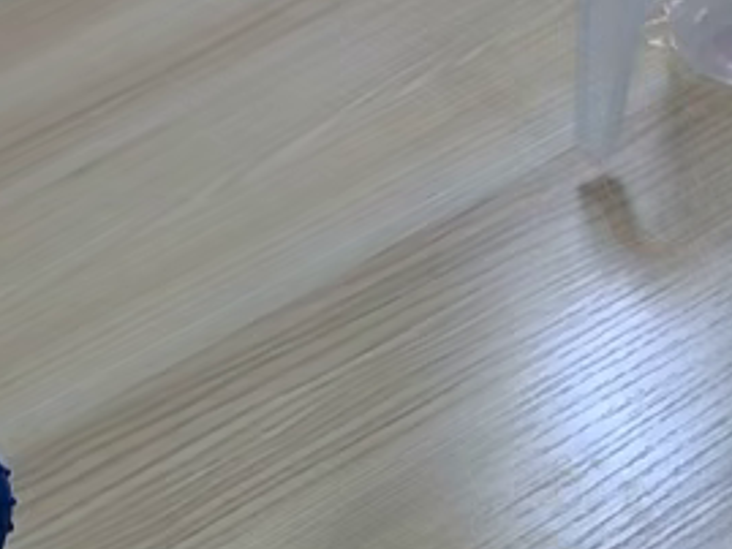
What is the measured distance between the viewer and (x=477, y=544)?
30.6 centimetres

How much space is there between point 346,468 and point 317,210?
4.93 inches

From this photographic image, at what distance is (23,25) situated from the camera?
580 millimetres

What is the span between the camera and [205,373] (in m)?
0.377

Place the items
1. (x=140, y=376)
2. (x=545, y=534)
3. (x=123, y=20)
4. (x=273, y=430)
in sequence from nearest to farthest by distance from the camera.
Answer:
(x=545, y=534) < (x=273, y=430) < (x=140, y=376) < (x=123, y=20)

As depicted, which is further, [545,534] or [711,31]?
[711,31]

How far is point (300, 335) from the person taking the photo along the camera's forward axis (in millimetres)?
380

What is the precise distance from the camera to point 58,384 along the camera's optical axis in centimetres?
39.0

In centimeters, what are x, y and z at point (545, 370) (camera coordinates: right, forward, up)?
(5.8, 34.6, -3.2)

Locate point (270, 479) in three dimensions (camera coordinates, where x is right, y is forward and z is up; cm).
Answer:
(-3.1, 33.9, -6.6)

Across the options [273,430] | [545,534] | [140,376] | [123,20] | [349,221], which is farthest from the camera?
[123,20]

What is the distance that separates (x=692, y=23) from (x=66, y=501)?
0.281 metres

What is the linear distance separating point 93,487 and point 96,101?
0.225m

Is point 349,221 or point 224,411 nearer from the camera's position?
point 224,411

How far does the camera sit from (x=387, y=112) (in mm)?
459

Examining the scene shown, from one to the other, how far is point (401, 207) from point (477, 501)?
0.138 meters

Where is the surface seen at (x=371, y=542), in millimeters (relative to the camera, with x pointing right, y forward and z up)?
(2, 314, -80)

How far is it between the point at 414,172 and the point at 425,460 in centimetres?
13.8

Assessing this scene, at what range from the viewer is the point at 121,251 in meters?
0.435

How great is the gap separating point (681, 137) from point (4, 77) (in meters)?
0.332

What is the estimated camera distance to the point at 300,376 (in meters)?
0.367

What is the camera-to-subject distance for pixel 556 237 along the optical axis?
0.386m
